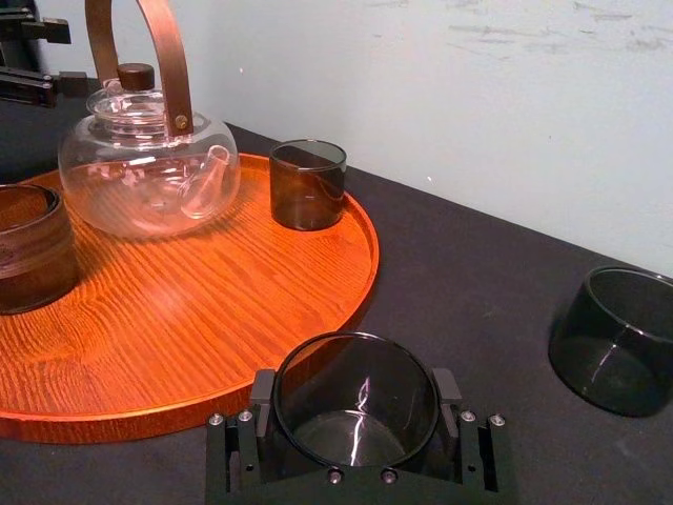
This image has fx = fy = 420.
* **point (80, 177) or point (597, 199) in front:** Point (80, 177).
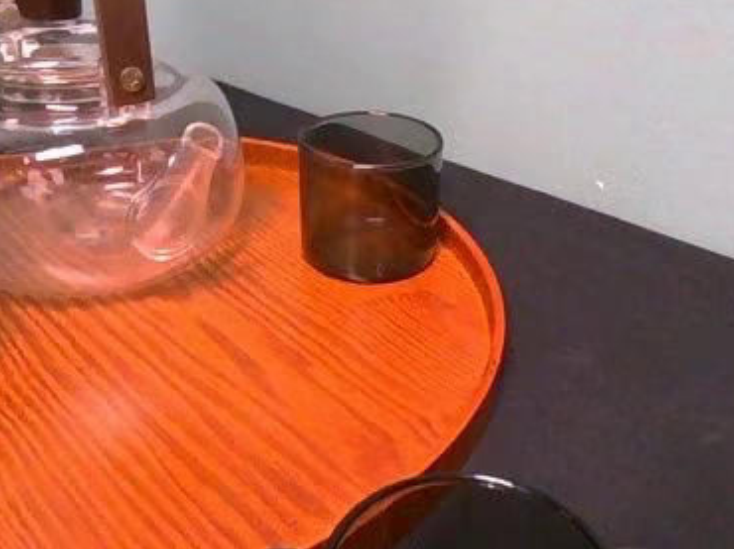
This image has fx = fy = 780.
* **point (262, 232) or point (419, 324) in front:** Point (419, 324).
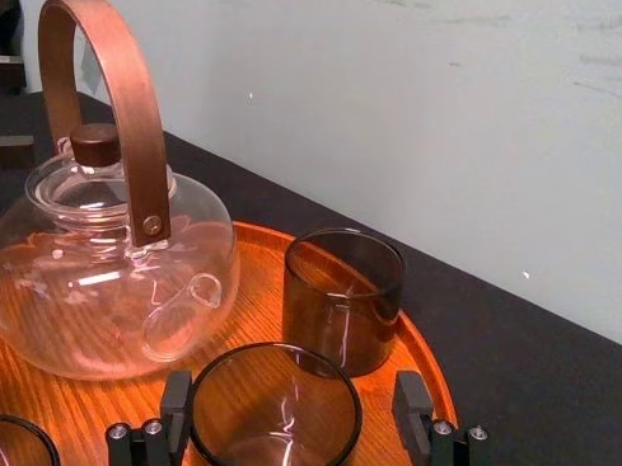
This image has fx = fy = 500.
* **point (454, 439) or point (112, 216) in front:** Point (454, 439).
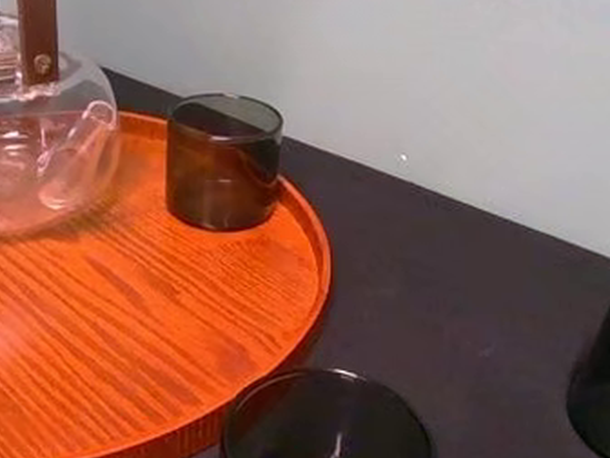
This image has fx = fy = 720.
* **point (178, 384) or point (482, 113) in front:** Point (178, 384).
